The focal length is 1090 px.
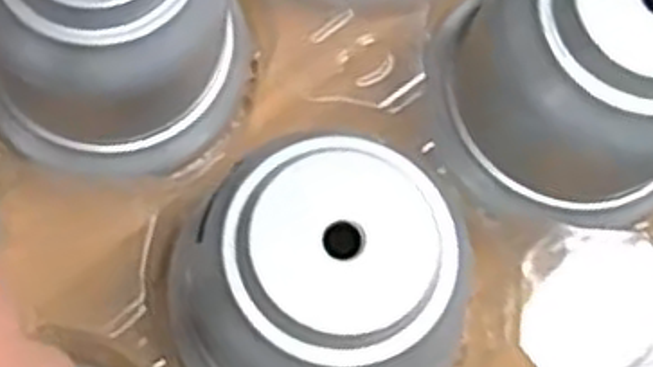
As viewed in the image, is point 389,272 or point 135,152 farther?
point 135,152

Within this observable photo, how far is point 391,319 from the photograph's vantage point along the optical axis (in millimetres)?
269

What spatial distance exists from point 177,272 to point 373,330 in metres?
0.094

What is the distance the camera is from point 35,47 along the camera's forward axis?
295 millimetres

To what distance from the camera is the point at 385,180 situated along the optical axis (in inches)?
10.91

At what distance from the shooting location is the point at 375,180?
0.276 m

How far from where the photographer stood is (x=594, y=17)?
0.981 ft

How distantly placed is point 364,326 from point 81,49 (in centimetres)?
10.5

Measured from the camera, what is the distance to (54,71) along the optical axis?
300mm

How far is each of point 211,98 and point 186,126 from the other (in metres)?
0.012

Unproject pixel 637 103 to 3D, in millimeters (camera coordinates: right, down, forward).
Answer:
(82, -22, 302)

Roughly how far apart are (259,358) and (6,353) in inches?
4.46

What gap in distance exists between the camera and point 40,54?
29.6 centimetres

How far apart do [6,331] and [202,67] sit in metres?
0.178

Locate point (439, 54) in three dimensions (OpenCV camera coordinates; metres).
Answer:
(0.038, -0.044, 0.375)

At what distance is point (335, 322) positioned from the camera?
0.269m

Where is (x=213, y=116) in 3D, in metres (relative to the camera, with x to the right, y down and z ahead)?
(-0.037, -0.022, 0.351)

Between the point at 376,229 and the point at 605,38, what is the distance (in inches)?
3.26

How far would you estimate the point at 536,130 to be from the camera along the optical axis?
33.6 centimetres
